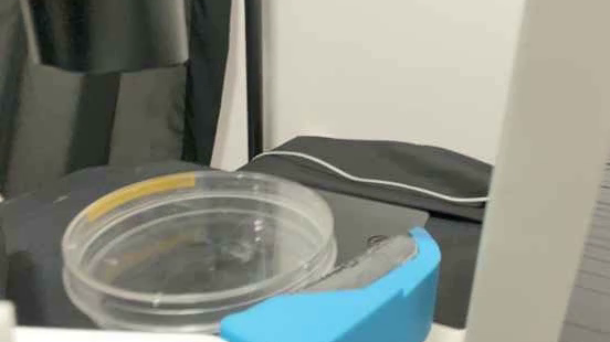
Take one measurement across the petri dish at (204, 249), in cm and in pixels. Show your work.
Actual span ≈ 8.9 cm
Edge pixels: (61, 250), (336, 250)
Span in the image = 336 - 61 = 275 px
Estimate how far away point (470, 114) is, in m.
0.794
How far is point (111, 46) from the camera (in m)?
0.141
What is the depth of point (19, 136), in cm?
77.0
